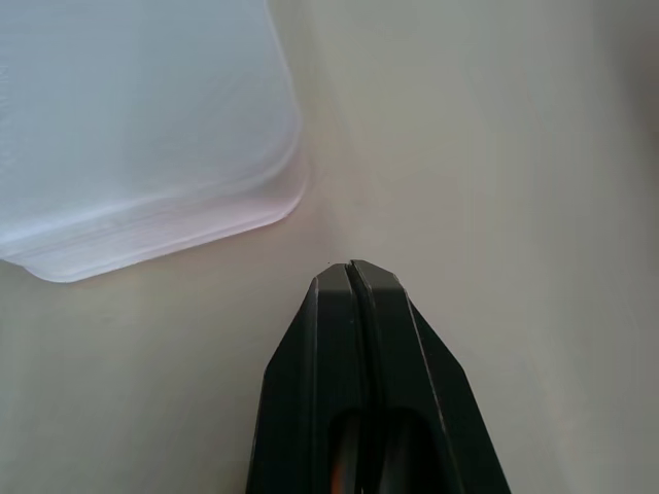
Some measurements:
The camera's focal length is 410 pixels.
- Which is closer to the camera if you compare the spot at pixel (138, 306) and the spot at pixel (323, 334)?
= spot at pixel (323, 334)
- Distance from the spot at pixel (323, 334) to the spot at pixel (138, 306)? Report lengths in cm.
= 6.0
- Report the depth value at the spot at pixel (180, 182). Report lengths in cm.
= 9.2
